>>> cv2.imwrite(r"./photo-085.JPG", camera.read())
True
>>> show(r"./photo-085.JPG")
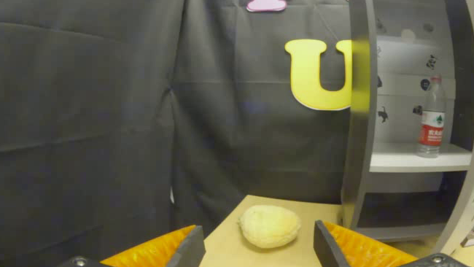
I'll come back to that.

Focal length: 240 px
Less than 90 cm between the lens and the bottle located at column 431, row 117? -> Yes
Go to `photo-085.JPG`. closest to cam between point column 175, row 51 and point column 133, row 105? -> Point column 133, row 105
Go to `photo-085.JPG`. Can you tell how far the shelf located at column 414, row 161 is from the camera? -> 43.5 cm
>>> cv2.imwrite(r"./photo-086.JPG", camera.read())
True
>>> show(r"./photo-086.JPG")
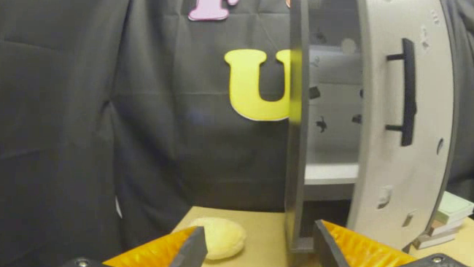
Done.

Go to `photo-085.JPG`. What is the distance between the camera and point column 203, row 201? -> 109.7 cm
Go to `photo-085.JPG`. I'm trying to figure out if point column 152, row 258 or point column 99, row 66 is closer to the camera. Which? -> Point column 152, row 258
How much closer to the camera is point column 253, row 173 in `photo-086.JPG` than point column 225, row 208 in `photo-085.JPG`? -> 14.6 cm
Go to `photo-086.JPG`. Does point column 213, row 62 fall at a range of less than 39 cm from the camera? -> No
